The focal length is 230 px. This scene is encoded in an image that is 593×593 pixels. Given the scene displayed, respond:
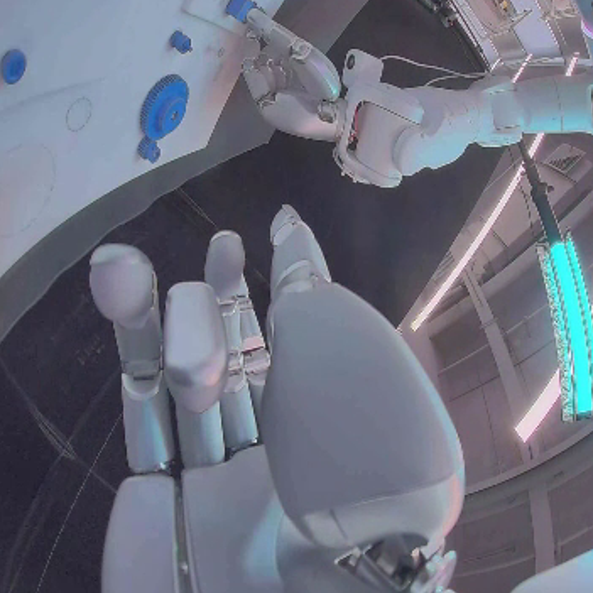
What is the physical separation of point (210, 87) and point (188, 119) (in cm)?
4.6

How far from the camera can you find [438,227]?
38.65 inches

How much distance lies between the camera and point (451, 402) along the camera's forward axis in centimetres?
185.6

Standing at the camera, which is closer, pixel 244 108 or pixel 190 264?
pixel 244 108

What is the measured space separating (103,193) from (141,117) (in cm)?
7.8

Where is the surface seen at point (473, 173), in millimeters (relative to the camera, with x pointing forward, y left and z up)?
(875, -879, 500)

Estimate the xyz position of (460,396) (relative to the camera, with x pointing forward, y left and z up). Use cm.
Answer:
(180.3, -159.5, -76.8)

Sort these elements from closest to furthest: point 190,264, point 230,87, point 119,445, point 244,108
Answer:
point 230,87, point 244,108, point 119,445, point 190,264

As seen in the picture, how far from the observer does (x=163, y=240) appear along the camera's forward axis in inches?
27.62

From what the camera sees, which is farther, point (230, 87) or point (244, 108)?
point (244, 108)

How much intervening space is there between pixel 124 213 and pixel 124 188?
0.045 m

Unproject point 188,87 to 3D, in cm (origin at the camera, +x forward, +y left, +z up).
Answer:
(21.1, 12.7, 19.9)

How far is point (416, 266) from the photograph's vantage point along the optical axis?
105.3cm

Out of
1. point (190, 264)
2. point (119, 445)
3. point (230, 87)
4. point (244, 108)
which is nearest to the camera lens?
point (230, 87)

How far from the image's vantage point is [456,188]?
0.906 m

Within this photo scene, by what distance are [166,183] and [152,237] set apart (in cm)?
44.0

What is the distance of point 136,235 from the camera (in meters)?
0.632

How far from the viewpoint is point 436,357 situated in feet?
7.667

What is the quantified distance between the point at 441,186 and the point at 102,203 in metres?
1.188

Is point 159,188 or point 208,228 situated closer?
point 159,188

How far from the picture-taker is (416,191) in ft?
2.974

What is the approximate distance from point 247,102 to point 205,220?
511mm

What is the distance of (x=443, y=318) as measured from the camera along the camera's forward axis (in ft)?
8.047
